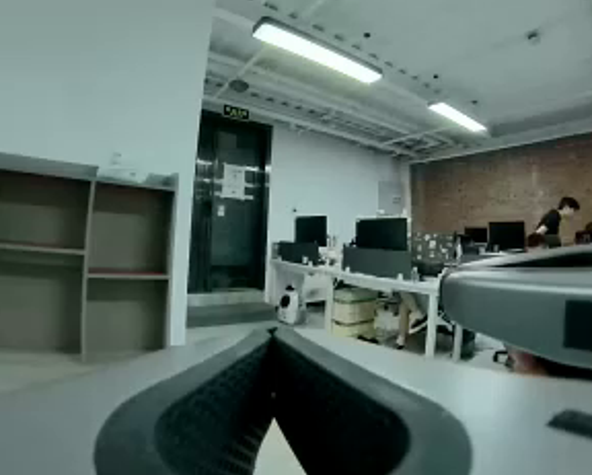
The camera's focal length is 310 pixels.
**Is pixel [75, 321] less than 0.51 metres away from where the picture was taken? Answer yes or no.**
No

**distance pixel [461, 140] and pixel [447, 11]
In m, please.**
3.12

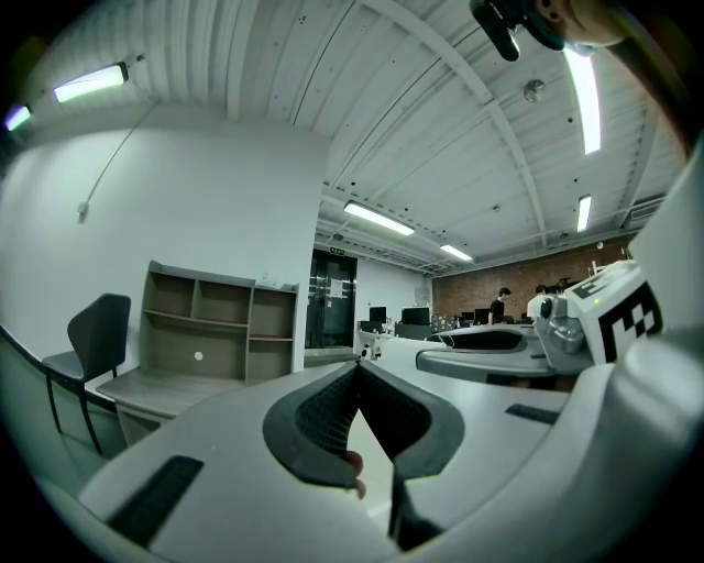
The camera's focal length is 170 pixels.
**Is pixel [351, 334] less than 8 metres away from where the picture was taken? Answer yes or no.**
Yes

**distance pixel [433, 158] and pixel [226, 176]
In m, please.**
2.02

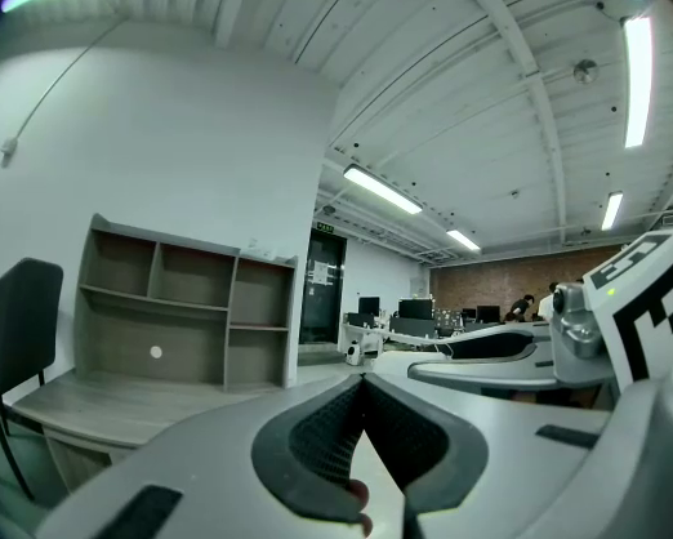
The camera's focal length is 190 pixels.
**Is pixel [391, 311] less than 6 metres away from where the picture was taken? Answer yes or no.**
Yes

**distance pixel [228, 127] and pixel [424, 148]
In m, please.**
1.89

